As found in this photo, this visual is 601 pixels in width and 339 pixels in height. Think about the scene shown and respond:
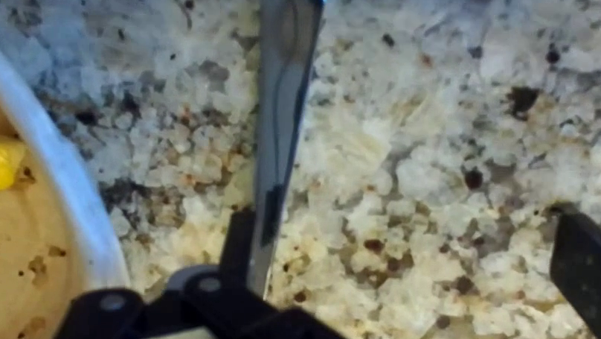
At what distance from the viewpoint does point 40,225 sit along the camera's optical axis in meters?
0.20

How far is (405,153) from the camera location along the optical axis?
18.0 cm

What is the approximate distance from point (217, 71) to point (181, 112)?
20 millimetres

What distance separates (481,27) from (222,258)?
106 millimetres

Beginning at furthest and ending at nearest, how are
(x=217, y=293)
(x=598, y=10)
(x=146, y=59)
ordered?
1. (x=146, y=59)
2. (x=598, y=10)
3. (x=217, y=293)

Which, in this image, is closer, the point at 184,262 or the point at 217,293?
the point at 217,293

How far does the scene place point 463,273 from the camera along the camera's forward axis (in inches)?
7.28

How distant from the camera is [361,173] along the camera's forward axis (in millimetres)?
184

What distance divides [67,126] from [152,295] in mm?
69

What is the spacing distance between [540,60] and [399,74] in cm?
4.2

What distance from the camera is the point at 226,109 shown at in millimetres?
186

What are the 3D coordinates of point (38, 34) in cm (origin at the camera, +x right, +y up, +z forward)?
(-9.1, 4.6, 19.2)

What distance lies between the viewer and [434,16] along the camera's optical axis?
0.557 ft

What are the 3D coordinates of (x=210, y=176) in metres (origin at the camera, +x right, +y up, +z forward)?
(-0.032, -0.003, 0.192)

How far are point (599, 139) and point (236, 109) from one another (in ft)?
0.38

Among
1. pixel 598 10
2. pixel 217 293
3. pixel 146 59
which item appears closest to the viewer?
pixel 217 293

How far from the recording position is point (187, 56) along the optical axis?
18.5 centimetres

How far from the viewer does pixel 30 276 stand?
0.20m

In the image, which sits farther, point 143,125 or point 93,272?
point 143,125

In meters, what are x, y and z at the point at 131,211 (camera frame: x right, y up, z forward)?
(-0.062, -0.016, 0.200)

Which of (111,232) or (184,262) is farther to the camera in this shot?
(184,262)

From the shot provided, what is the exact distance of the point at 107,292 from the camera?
10.9cm

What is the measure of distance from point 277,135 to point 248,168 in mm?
16
